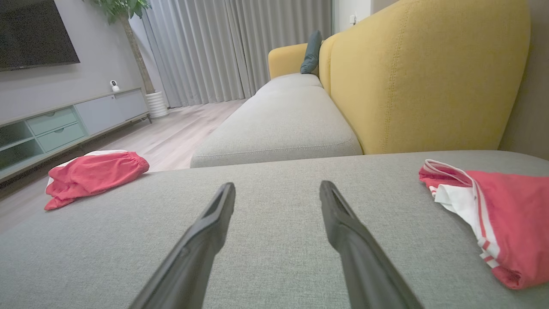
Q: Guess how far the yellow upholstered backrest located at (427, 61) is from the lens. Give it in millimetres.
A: about 431mm
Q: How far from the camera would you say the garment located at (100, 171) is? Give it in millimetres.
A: about 467mm
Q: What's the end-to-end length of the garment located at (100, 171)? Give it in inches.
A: about 9.1in
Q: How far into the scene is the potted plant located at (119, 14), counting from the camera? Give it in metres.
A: about 2.649m
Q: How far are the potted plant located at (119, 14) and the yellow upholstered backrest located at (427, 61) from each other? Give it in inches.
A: about 146.6in
